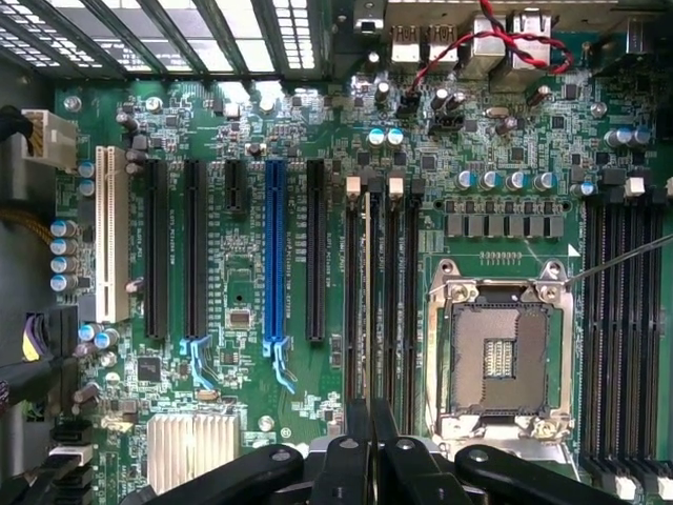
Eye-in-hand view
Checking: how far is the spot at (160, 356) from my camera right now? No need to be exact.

around 22 cm

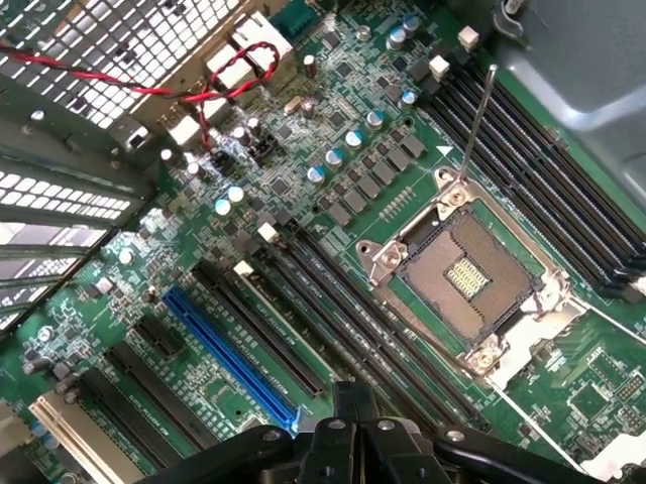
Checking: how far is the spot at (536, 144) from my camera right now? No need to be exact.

around 21 cm

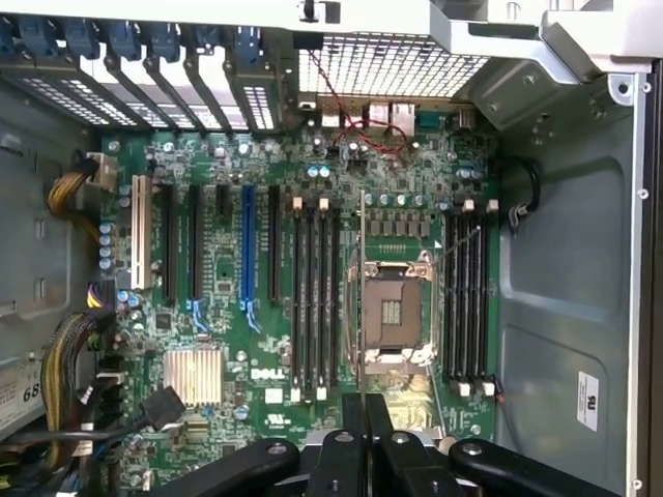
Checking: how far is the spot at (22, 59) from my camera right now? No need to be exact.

around 21 cm

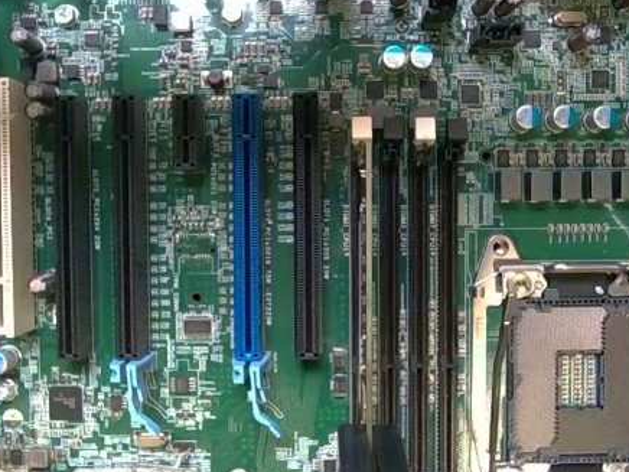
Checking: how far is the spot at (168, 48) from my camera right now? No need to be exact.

around 20 cm

